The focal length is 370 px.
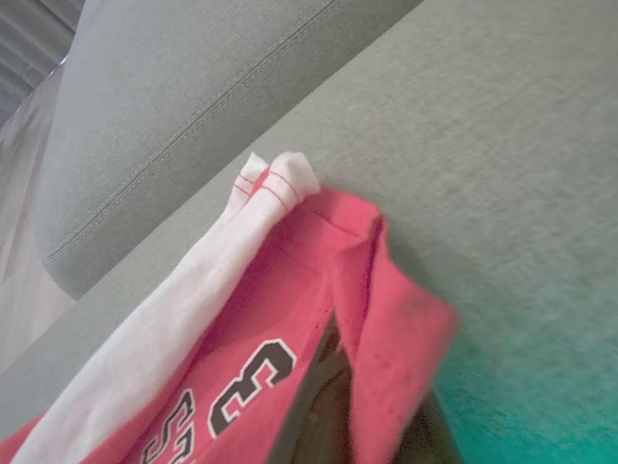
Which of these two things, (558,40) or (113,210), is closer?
(558,40)

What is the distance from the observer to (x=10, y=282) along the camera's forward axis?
58.39 inches

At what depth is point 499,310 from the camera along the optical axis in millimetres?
86

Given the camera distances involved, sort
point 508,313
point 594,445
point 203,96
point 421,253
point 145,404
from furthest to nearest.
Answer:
point 203,96, point 145,404, point 421,253, point 508,313, point 594,445

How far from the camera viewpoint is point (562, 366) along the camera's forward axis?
0.072 m

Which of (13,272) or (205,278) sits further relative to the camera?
(13,272)

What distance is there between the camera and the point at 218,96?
1.205ft

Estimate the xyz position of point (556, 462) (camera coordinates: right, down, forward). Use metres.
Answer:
(0.050, 0.046, 0.064)

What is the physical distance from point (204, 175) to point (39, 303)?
1.141 metres

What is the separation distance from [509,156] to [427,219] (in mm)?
31

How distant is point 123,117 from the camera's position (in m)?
0.413

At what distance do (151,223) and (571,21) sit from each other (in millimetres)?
385

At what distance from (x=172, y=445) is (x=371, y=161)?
12.3 centimetres

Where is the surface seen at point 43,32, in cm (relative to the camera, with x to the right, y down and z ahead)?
(-185.5, -139.6, 297.3)

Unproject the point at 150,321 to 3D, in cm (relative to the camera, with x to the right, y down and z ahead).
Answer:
(-5.9, 3.4, 14.7)

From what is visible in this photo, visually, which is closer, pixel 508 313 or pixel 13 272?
pixel 508 313

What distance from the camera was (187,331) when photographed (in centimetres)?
14.1

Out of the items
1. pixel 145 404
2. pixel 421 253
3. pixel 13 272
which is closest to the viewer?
pixel 421 253

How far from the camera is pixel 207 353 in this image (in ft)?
0.484

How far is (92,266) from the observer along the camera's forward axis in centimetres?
42.8

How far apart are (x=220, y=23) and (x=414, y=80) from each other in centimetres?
29.2

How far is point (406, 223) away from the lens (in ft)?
0.385

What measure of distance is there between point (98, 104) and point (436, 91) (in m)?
0.424
